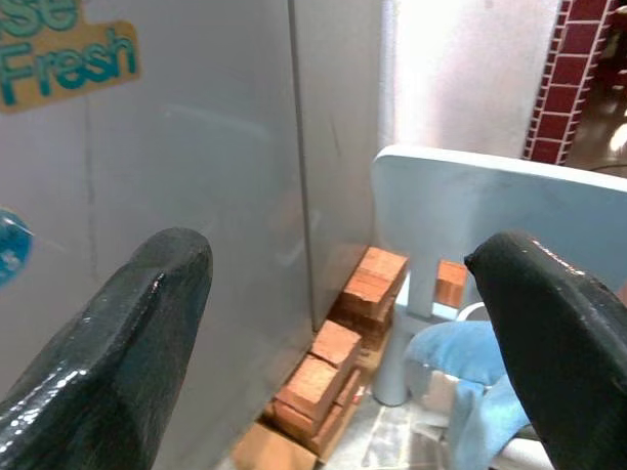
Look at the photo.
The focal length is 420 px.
Operator: Could you estimate how far point <407, 177> is from the camera? Tell me briefly.
Robot: Somewhere near 22.9in.
Operator: So is point <336, 293> further from the camera than 20in, would you say? Answer yes or no.
Robot: Yes.
Operator: Depth to point <158, 317>, please. Tell me briefly.
Robot: Looks like 2.7in.
Operator: Say the depth of point <499, 215>. Tell me briefly.
Robot: It's about 21.8in away.
